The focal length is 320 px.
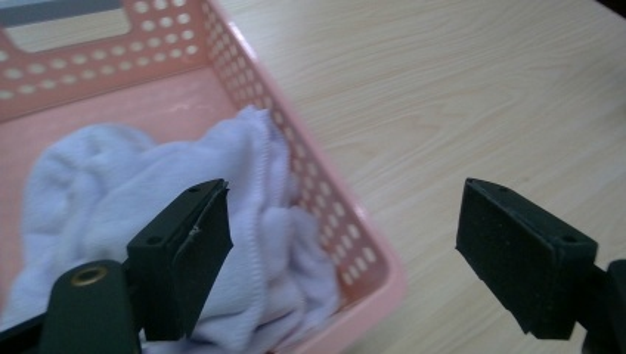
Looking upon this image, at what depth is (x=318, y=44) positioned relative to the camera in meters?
0.37

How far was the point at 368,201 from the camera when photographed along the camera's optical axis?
269mm

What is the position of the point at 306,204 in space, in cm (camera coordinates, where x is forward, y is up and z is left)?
(22.4, -1.9, 0.5)

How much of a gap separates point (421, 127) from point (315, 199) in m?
0.17

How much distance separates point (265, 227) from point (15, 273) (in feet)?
0.57

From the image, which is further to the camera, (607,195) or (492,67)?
(492,67)

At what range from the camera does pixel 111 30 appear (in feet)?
1.12

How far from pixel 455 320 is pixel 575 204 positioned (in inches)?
6.75

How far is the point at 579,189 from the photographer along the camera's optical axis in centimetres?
30.1

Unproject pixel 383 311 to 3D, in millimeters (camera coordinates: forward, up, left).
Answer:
(147, -62, -32)

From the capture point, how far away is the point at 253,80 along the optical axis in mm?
234

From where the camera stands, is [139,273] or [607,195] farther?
[607,195]

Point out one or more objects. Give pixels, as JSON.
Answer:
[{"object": "cloth", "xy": [109, 192]}]

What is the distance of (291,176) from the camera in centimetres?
21.7

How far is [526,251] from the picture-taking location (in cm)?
7.1

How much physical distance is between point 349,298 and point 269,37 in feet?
0.97

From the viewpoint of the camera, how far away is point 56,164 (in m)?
0.21

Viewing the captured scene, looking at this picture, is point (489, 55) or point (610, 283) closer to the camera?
point (610, 283)
